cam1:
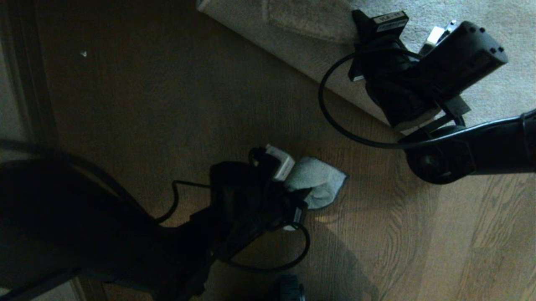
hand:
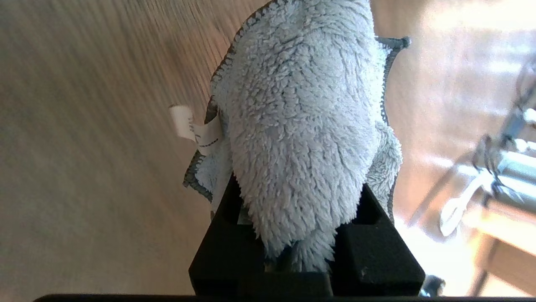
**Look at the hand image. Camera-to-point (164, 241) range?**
approx. 25.7 centimetres

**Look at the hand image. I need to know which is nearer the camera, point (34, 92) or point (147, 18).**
point (34, 92)

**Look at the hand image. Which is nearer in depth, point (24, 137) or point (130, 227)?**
point (24, 137)

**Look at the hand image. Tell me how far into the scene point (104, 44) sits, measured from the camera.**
approx. 16.8 centimetres

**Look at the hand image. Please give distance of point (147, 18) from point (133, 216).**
approx. 15.4 centimetres

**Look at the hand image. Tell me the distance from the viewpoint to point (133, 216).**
approx. 22.9 centimetres

